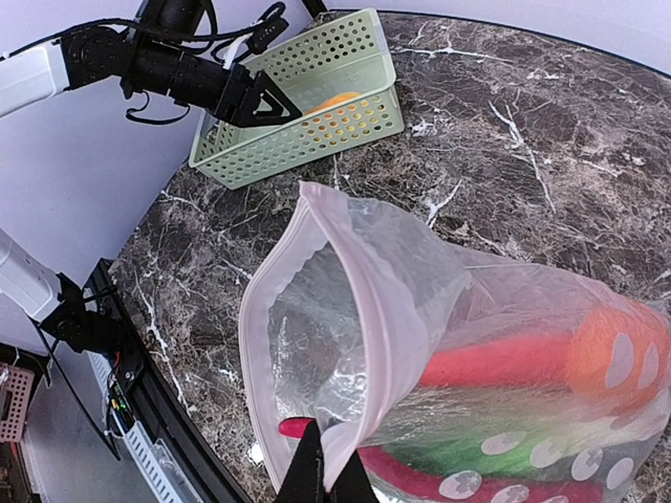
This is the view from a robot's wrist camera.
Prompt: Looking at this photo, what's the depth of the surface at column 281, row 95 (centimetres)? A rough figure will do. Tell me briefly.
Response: Looks like 38 centimeters.

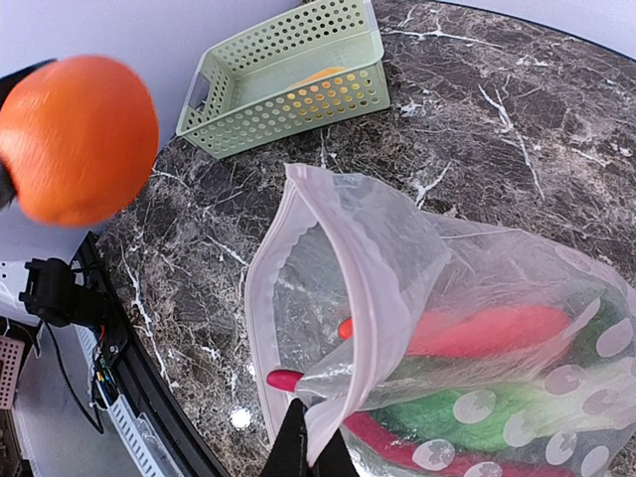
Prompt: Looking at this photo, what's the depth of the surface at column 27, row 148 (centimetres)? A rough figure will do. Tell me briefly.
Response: Looks like 9 centimeters.

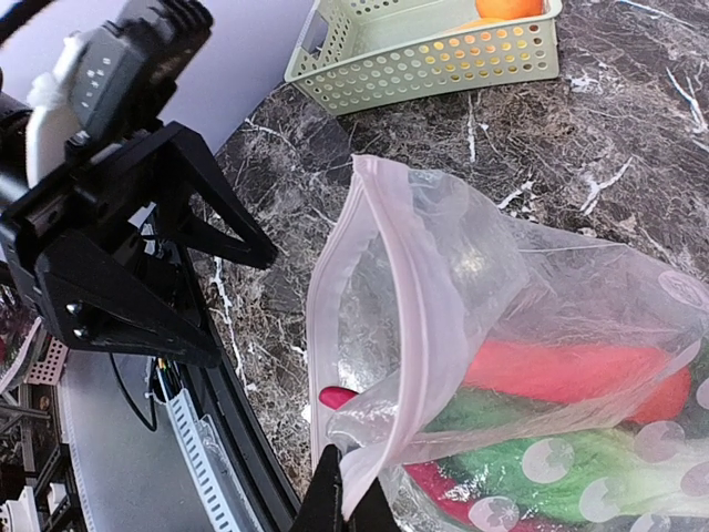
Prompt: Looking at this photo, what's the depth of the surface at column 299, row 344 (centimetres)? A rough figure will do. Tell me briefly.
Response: Looks like 36 centimeters.

